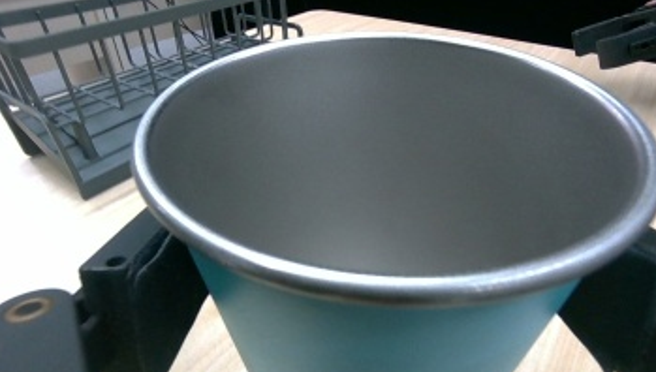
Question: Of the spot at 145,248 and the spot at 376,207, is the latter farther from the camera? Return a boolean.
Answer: True

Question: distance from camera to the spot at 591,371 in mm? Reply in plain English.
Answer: The spot at 591,371 sits about 167 millimetres away.

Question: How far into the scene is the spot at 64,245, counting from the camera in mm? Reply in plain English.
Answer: 235 millimetres from the camera.

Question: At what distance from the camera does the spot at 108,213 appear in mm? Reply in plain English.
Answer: 258 millimetres.

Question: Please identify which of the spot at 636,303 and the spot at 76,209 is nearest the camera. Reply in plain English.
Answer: That would be the spot at 636,303.

